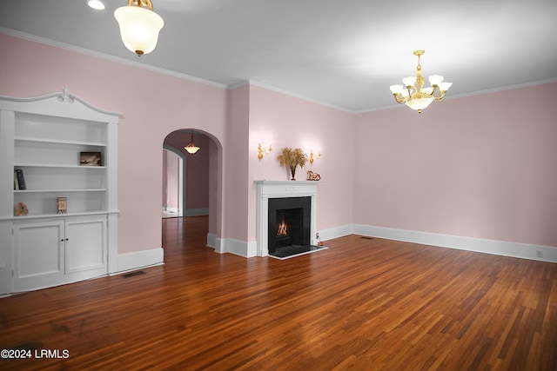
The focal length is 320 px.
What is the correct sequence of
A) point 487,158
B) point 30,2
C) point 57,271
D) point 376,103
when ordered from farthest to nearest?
point 376,103 > point 487,158 > point 57,271 > point 30,2

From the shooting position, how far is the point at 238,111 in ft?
18.7

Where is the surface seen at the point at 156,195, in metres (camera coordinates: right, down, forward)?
(-1.92, 0.15, 4.95)

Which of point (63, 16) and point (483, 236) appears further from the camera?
point (483, 236)

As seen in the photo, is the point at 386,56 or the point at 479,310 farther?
the point at 386,56

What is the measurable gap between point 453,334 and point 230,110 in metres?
4.75

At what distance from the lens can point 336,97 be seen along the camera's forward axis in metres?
6.68

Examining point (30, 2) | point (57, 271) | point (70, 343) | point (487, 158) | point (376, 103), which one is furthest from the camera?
point (376, 103)

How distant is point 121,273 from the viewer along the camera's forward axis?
4492mm

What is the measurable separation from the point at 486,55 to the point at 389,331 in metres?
3.90

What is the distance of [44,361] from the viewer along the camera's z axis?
2.31m

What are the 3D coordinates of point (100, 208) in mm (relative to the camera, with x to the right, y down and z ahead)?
(-2541, 323, 4500)

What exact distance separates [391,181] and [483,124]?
6.97 ft

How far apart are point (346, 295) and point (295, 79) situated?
363 centimetres

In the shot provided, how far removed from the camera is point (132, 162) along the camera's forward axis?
467cm

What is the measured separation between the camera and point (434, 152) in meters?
6.64

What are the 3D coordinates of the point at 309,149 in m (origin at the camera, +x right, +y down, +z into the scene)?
(0.66, -0.78, 6.75)

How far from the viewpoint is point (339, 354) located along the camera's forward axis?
2449 millimetres

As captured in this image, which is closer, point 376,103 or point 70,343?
point 70,343

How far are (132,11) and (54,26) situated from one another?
87.2 inches

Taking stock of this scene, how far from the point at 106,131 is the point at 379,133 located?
575 centimetres

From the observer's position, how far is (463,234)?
6250 millimetres

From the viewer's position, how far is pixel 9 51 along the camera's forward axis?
12.1ft
